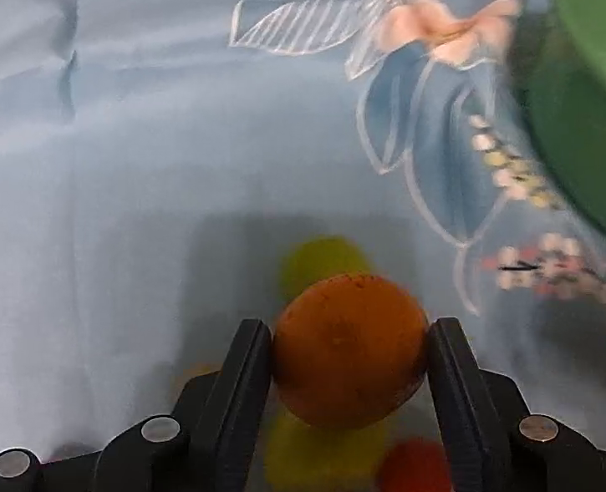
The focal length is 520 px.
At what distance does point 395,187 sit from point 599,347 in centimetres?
11.5

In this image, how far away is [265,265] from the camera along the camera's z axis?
0.679 feet

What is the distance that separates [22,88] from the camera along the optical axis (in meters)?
0.214

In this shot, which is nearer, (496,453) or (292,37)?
(496,453)

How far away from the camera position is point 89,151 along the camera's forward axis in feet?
0.744

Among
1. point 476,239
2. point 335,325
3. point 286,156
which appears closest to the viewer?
point 335,325

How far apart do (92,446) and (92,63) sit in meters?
0.170

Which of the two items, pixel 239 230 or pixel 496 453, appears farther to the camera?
pixel 239 230

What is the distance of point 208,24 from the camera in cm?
23.7

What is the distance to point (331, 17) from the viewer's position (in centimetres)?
25.3

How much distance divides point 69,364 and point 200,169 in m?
0.103

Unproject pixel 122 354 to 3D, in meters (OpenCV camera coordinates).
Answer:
(-0.068, 0.041, 0.182)

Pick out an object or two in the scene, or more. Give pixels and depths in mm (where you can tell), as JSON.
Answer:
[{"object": "green fruit", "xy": [320, 263]}, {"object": "blue floral cloth", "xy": [65, 96], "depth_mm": 225}]

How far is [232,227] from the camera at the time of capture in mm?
215

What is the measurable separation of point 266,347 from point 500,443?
0.058m

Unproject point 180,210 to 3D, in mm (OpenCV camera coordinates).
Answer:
(-52, -14, 216)

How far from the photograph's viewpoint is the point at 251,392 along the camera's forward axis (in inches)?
3.88

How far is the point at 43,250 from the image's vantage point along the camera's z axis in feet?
0.653
